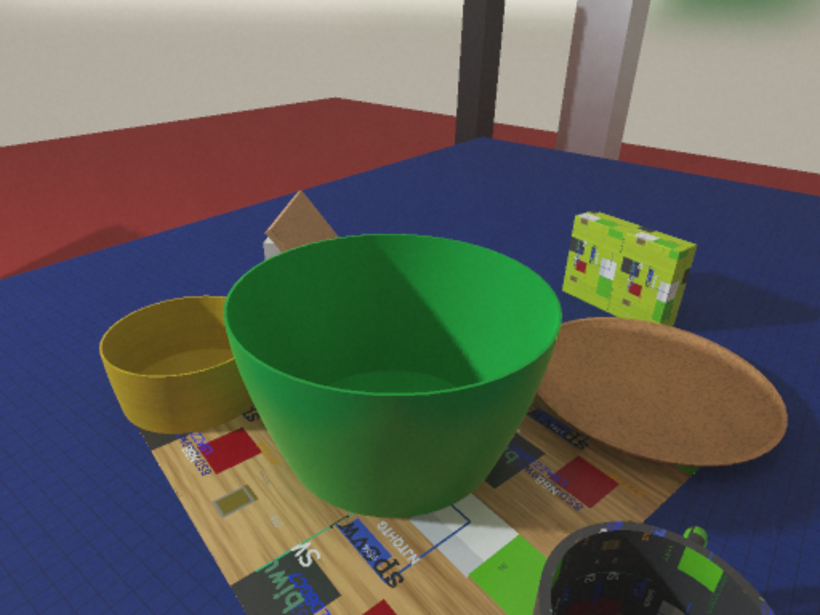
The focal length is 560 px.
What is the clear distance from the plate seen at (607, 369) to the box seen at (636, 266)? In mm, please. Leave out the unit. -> 8
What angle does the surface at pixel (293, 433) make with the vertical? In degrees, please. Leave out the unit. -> 13
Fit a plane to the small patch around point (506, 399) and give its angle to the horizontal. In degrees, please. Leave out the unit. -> 82
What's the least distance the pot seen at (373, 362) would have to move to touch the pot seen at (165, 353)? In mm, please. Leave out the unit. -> 15
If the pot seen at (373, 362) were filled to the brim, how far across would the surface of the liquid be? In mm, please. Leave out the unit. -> 203
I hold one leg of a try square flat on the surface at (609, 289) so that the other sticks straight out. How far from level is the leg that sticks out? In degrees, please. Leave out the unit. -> 0
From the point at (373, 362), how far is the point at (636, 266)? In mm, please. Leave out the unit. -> 269
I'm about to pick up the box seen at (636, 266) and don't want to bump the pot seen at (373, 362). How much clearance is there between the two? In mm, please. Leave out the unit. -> 185
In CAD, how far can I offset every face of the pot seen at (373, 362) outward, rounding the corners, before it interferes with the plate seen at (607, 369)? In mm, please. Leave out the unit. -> 30
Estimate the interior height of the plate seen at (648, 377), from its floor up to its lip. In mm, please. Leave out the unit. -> 15
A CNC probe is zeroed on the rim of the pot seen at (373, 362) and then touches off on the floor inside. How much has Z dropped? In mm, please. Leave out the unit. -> 112
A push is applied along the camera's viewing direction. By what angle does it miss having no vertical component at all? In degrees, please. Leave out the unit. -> 29
